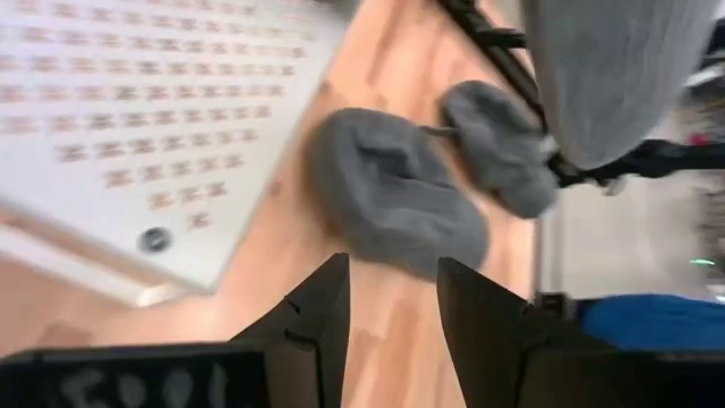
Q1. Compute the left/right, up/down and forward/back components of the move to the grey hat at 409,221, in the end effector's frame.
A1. Right 34 mm; down 88 mm; forward 257 mm

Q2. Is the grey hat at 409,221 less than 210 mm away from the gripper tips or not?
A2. No

